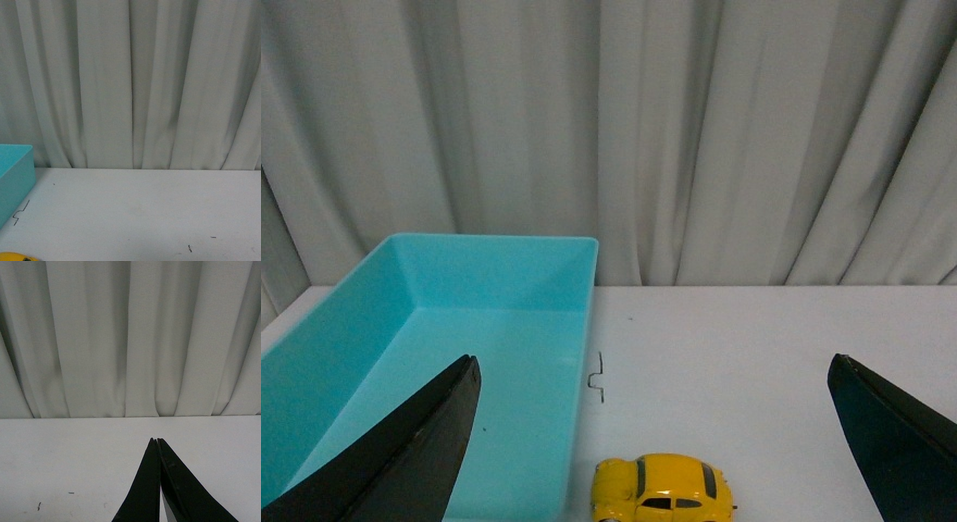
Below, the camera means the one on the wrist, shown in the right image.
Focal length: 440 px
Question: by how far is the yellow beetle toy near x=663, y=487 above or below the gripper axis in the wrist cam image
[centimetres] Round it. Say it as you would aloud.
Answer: Down: twenty-two centimetres

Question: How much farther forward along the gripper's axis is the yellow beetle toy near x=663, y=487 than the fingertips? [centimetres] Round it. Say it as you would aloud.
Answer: Eleven centimetres

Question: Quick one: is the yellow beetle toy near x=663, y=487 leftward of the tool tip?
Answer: No

